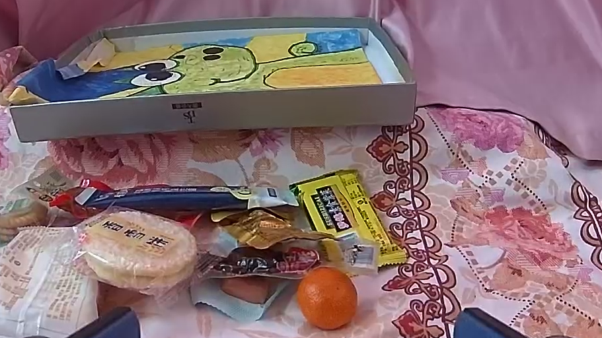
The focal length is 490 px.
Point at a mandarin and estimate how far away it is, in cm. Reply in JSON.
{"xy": [327, 298], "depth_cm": 27.4}
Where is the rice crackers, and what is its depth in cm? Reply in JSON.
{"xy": [137, 250], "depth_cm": 26.9}
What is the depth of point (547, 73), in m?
0.548
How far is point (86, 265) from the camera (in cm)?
27.1
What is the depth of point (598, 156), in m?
0.450
